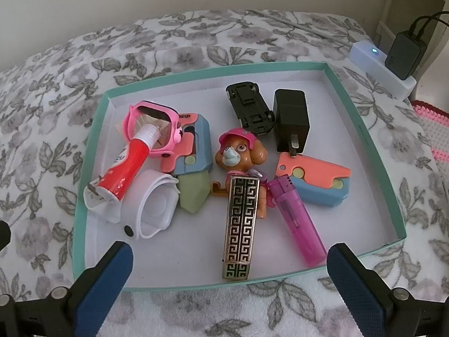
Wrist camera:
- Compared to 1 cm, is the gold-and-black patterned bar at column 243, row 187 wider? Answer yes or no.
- yes
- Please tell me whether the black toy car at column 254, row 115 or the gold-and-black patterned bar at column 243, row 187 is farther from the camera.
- the black toy car
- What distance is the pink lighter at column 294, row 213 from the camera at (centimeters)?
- 18.2 cm
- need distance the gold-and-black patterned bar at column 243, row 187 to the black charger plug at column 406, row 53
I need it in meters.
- 0.293 m
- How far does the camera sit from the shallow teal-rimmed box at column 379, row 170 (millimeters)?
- 196 mm
